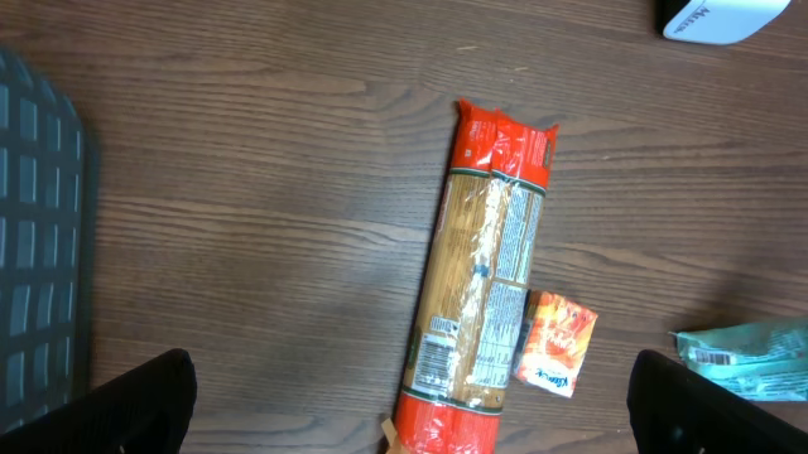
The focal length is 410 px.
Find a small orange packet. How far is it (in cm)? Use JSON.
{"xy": [559, 322], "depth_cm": 33.3}
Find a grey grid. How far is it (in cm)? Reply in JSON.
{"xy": [41, 125], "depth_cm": 24.4}
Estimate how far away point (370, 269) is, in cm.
34.6
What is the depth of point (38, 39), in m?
0.329
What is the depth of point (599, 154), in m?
0.380
